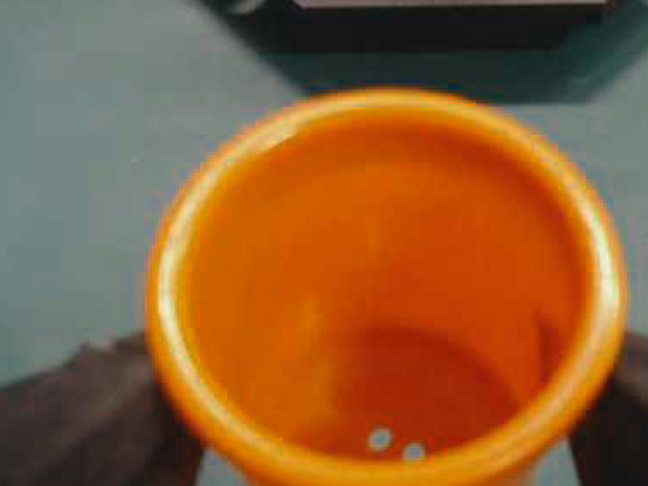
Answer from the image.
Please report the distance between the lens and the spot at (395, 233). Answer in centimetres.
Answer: approx. 15.2 cm
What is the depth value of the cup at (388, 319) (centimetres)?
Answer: approx. 16.1 cm
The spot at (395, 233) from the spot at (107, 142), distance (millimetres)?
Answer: approx. 158 mm
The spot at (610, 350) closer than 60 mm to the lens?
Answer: no
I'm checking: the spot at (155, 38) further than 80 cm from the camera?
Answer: no
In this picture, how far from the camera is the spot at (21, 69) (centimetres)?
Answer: approx. 31.3 cm
